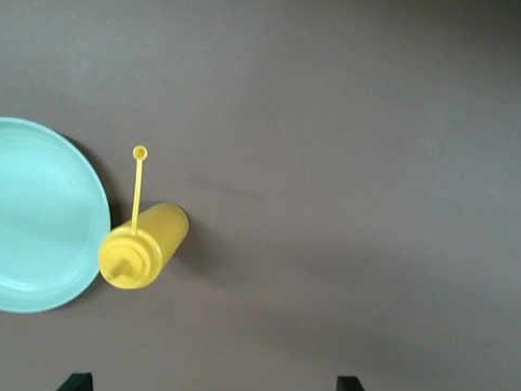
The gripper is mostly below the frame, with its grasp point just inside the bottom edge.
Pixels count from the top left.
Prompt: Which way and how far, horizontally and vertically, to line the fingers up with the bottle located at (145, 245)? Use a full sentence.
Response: Along its own axes, the gripper should go toward the bottle located at (145, 245) by 60 mm to the left and 36 mm up.

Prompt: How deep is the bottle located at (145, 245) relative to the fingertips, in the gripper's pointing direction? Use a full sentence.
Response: Ignoring sideways offset, the bottle located at (145, 245) is ahead of the fingertips along the tool axis by 140 mm.

